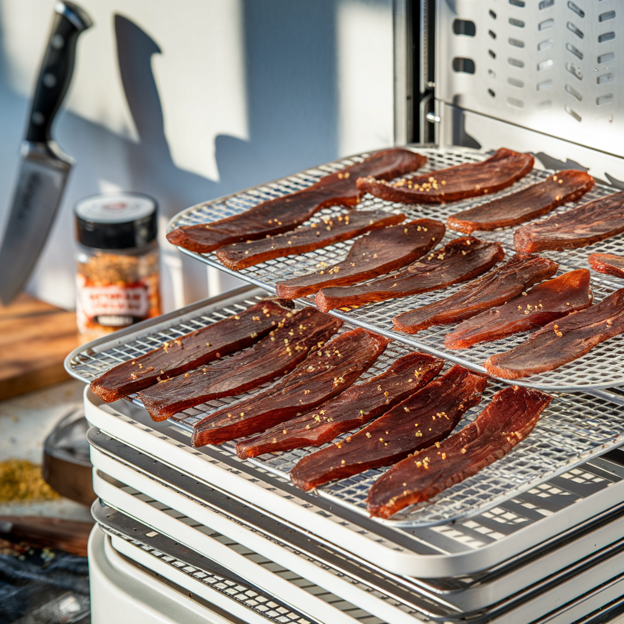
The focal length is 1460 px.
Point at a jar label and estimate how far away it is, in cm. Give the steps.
Position in the image: (114, 304)
Edges: (80, 303), (149, 305)
Size in the image = √((149 - 80)² + (305 - 303)²) = 69 px
Real size ≈ 5.7 cm
Depth = focal length × real size / size in the image = 1460 × 5.7 / 69 = 120.6 cm
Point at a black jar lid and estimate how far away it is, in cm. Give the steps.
Position in the image: (116, 220)
Edges: (76, 223), (155, 217)
Size in the image = √((155 - 76)² + (223 - 217)²) = 79 px
Real size ≈ 6.4 cm
Depth = focal length × real size / size in the image = 1460 × 6.4 / 79 = 118.3 cm
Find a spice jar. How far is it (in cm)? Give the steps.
Position in the image: (115, 262)
Edges: (110, 332), (120, 193)
Size in the image = √((120 - 110)² + (332 - 193)²) = 139 px
Real size ≈ 11.3 cm
Depth = focal length × real size / size in the image = 1460 × 11.3 / 139 = 118.7 cm
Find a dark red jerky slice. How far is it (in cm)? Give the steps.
Position in the image: (295, 205)
Edges: (174, 244), (423, 156)
Size in the image = √((423 - 174)² + (244 - 156)²) = 264 px
Real size ≈ 16.7 cm
Depth = focal length × real size / size in the image = 1460 × 16.7 / 264 = 92.4 cm
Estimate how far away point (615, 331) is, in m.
0.80
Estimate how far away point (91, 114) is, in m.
1.28
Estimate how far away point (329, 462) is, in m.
0.78
